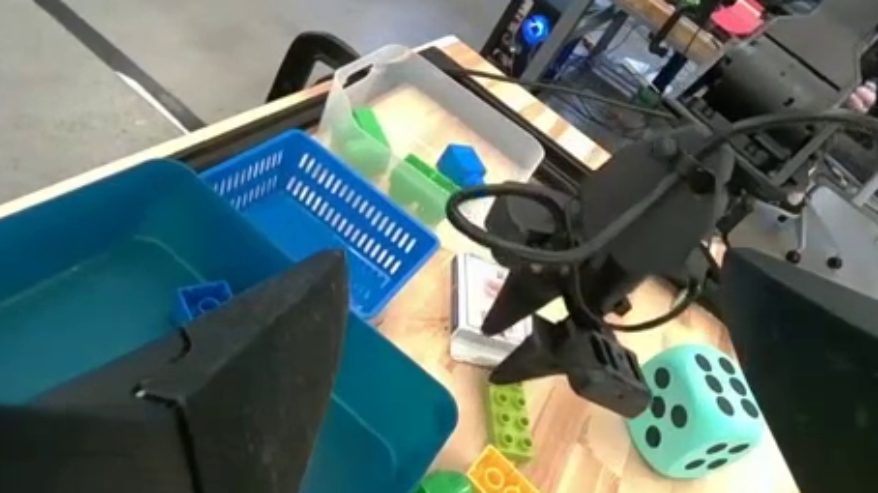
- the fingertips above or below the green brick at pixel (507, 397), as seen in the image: above
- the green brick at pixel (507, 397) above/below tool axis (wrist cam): down: 271 millimeters
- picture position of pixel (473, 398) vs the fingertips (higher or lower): lower
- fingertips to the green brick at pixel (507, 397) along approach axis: 292 millimeters
